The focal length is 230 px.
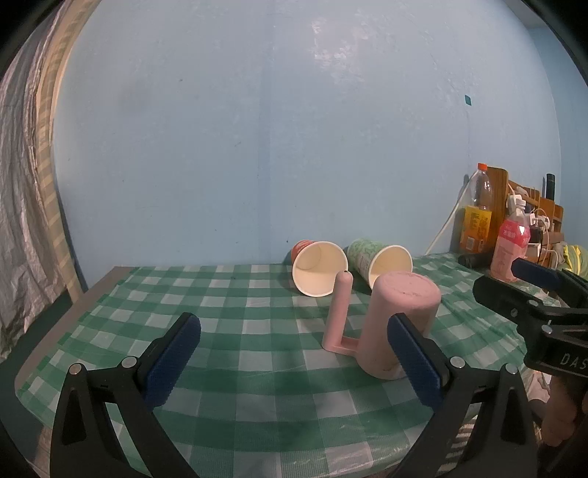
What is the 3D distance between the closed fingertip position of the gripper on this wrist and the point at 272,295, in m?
0.22

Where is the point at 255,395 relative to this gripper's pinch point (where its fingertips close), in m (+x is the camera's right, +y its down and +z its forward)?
(-0.033, 0.099, 0.041)

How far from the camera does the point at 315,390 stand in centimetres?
18.0

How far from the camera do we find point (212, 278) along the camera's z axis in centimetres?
38.5

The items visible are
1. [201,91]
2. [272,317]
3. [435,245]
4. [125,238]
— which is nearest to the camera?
[272,317]

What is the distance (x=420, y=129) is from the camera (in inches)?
16.31

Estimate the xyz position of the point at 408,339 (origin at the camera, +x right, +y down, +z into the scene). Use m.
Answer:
(0.050, 0.039, 0.082)

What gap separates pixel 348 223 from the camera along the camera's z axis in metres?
0.46

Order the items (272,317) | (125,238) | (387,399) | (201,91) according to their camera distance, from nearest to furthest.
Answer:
1. (387,399)
2. (272,317)
3. (201,91)
4. (125,238)

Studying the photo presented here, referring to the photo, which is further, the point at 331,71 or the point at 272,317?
the point at 331,71

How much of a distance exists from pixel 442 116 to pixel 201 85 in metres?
0.56

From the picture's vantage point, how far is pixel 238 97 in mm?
344

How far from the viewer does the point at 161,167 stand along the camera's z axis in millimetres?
362

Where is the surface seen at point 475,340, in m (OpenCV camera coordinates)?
(0.248, 0.126, 0.212)

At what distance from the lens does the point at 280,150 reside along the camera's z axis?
0.39 metres

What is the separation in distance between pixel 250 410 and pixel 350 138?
46.1cm

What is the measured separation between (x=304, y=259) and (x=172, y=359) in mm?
317

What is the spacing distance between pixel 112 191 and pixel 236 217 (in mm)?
285

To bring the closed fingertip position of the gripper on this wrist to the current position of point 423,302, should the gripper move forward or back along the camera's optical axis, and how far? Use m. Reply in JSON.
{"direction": "forward", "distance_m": 0.030}

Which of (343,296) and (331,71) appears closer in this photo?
(343,296)

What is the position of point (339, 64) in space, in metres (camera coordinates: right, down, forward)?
(0.097, -0.375, 0.345)

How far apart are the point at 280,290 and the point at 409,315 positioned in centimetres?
23.2

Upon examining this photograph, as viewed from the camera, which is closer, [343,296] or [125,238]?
[343,296]

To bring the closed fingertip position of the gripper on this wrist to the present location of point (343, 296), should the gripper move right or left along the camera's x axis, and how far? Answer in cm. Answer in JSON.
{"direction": "right", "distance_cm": 4.9}

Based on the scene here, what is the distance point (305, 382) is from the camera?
0.19 metres

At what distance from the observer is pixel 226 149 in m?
0.38

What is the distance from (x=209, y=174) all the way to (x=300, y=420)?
1.311 ft
